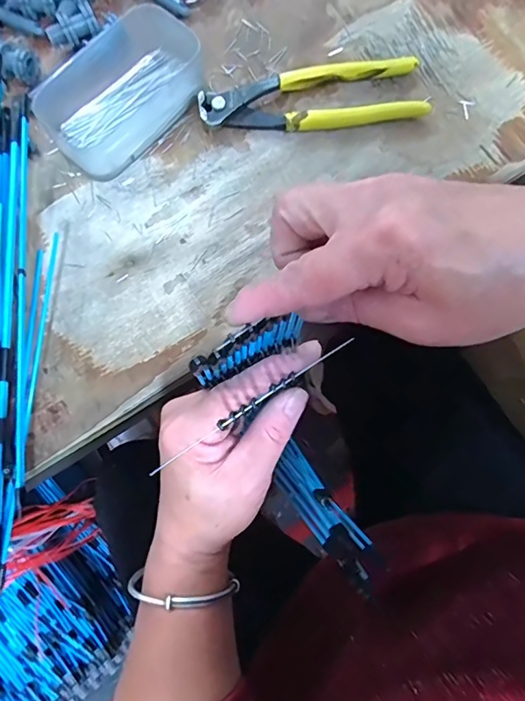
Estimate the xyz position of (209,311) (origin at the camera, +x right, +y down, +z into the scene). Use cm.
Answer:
(-3.6, -2.6, 32.7)

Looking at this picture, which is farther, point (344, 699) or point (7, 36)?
point (7, 36)

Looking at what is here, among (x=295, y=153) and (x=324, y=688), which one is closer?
(x=324, y=688)

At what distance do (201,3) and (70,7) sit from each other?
0.331 ft

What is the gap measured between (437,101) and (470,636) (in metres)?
0.349

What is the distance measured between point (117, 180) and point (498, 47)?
31.0 cm

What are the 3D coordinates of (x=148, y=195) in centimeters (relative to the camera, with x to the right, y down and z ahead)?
(-8.2, -11.1, 34.7)

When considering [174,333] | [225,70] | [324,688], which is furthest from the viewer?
[225,70]

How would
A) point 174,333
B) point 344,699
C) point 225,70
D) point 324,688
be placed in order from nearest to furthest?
1. point 344,699
2. point 324,688
3. point 174,333
4. point 225,70

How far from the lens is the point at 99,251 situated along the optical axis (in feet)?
1.105

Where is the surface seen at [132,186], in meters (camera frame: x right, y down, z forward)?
(-0.094, -0.119, 0.349)

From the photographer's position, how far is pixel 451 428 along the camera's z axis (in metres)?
0.442

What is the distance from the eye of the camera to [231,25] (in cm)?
38.1

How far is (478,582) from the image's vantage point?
0.748 ft

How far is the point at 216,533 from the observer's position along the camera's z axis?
9.77 inches

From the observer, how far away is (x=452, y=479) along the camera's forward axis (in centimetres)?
43.6

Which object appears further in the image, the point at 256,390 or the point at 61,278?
the point at 61,278

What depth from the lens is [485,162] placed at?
349mm

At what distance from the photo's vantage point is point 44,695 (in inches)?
27.66

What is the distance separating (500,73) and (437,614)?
37.8cm

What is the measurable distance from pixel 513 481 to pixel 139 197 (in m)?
0.386

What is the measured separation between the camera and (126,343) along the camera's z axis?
1.054 ft

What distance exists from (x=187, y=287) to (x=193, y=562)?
0.570ft
